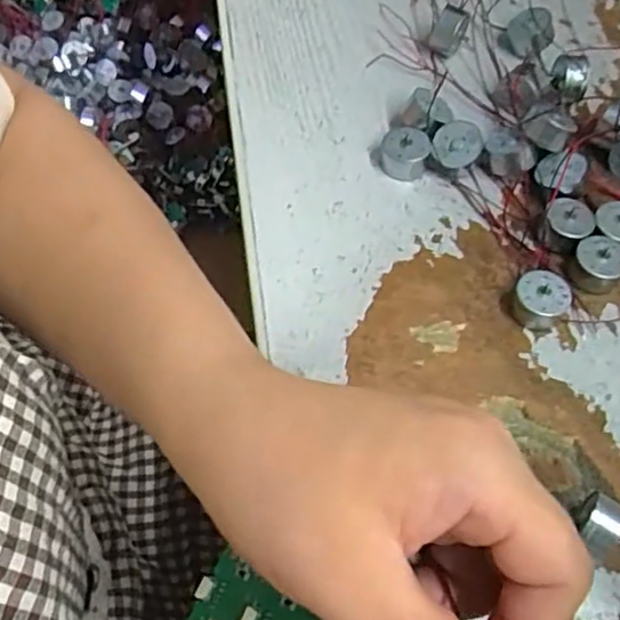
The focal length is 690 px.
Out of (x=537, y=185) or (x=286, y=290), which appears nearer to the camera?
(x=286, y=290)

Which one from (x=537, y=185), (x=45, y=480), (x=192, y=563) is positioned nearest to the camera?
(x=45, y=480)

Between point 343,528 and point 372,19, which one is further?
point 372,19

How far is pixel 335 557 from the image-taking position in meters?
0.163

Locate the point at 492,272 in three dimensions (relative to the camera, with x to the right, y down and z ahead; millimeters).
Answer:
(84, -17, 321)

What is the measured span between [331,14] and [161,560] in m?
0.325

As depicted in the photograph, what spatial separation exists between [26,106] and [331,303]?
15.5cm

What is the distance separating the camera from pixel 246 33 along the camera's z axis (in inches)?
15.60

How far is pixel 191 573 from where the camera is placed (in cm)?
38.2

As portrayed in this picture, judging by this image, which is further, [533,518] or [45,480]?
[45,480]

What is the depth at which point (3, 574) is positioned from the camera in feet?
0.678

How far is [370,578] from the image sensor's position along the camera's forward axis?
0.532 ft

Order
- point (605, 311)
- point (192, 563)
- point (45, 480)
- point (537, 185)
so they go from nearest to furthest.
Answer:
point (45, 480) < point (605, 311) < point (537, 185) < point (192, 563)

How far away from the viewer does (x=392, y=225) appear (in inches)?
13.04

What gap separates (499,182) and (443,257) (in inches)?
2.17

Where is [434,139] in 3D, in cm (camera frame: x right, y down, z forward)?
(6.1, -8.2, 34.1)

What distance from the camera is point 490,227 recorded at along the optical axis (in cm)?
33.4

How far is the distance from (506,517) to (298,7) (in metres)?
0.338

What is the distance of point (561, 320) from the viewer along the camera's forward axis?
1.007 ft

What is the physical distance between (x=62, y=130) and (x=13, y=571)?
0.183 m

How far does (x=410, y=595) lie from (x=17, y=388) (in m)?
0.143

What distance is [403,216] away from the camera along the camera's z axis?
1.097 feet

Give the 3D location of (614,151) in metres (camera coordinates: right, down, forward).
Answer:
(0.151, -0.078, 0.346)
